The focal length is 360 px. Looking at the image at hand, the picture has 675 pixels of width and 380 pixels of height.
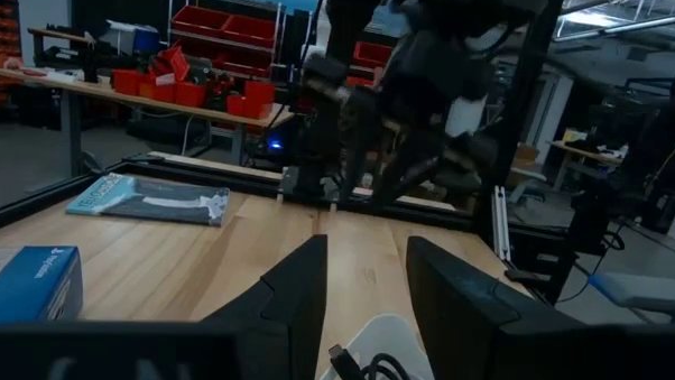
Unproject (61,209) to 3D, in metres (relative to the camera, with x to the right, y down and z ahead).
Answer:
(-0.403, 0.028, 0.527)

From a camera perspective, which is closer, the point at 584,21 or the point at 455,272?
the point at 455,272

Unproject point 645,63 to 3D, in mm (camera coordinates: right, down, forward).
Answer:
(3667, -1510, 4260)

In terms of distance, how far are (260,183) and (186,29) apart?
4588mm

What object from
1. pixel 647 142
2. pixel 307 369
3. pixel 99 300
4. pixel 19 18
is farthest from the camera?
pixel 19 18

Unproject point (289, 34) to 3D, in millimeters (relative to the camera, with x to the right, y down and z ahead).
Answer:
(-604, -1973, 4604)

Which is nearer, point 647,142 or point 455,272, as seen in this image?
point 455,272

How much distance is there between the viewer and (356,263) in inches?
21.34

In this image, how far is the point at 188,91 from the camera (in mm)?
2125

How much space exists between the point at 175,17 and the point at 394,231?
495.0cm

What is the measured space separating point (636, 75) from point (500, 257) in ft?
16.963

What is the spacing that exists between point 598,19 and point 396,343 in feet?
17.633

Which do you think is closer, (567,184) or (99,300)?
(99,300)

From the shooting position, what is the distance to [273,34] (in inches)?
179.35

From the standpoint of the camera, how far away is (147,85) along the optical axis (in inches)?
82.62

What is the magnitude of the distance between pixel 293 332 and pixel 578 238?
84.5 centimetres

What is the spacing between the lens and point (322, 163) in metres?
0.722

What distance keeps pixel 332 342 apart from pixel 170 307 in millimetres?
172

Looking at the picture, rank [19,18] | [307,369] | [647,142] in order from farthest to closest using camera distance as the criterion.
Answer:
[19,18] → [647,142] → [307,369]

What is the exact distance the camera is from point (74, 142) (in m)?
2.634

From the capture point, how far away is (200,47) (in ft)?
14.812

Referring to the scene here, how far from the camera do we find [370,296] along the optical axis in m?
0.464

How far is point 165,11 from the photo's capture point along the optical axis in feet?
14.774
